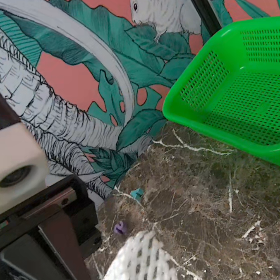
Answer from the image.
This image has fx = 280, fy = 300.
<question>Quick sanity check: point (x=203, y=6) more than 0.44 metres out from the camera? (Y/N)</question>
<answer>Y</answer>
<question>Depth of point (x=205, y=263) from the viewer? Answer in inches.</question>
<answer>17.6</answer>
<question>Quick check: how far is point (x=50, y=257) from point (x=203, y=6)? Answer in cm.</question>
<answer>77.7</answer>
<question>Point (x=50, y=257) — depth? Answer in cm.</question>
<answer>18.7</answer>
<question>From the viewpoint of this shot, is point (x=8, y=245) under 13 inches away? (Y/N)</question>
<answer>Y</answer>
